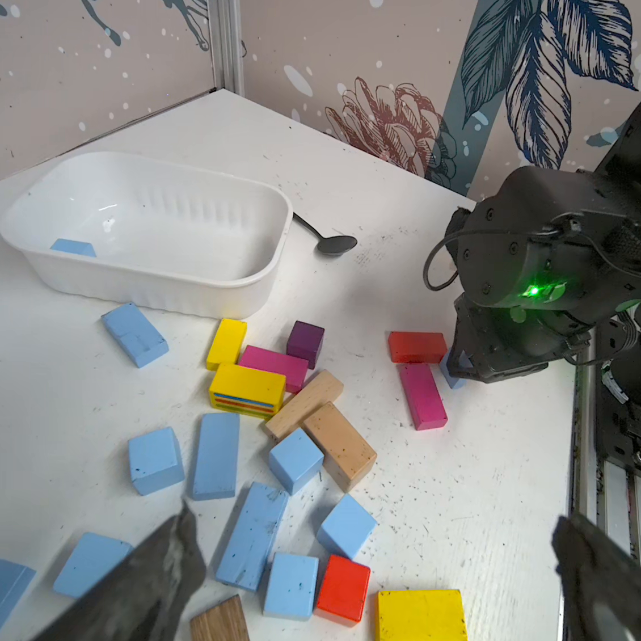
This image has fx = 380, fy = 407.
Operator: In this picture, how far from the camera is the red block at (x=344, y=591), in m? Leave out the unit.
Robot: 0.245
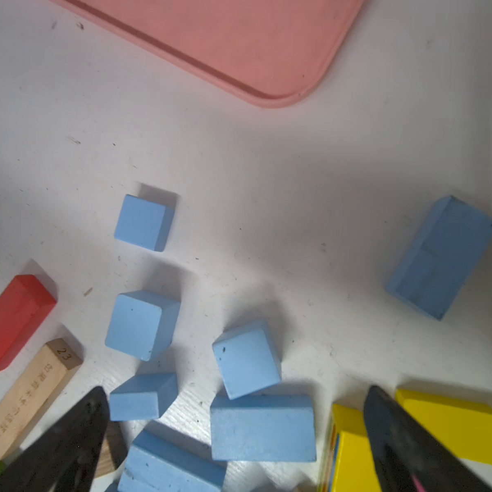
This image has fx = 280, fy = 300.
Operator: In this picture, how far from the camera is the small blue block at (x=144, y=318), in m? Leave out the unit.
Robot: 0.159
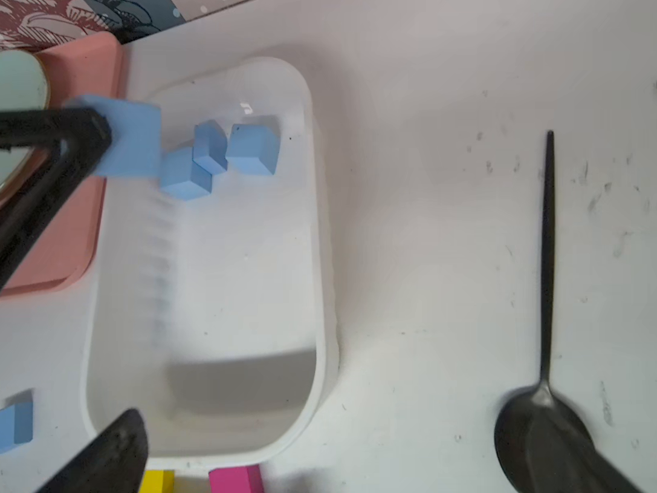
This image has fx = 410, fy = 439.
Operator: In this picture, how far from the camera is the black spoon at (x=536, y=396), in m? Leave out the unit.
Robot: 0.234
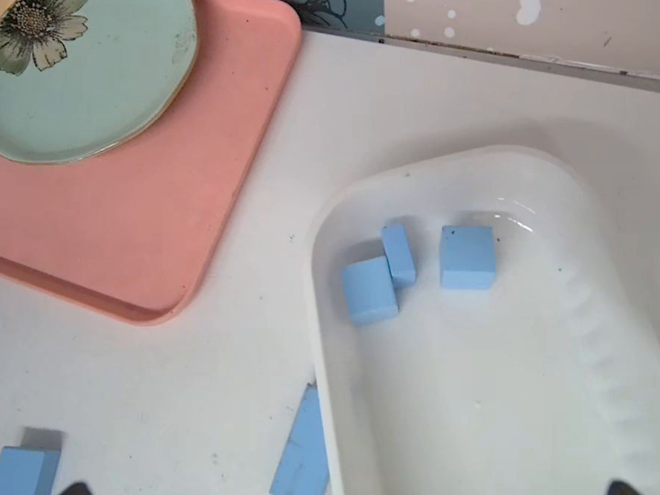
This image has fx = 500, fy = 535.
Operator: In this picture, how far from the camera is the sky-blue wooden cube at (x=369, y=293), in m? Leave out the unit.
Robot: 0.299
